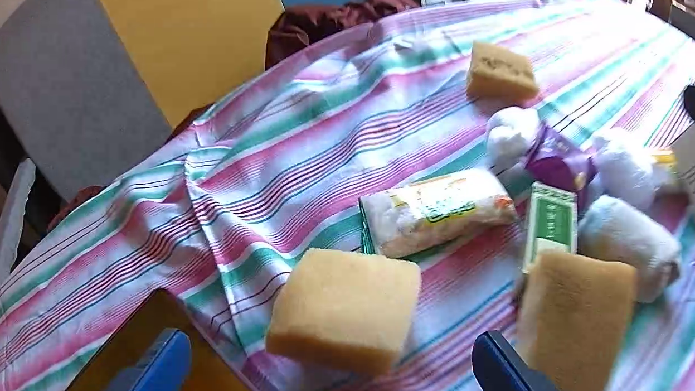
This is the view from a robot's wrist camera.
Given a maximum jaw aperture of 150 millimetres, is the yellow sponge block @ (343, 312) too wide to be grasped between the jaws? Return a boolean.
false
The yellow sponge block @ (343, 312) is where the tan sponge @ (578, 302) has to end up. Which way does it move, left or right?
left
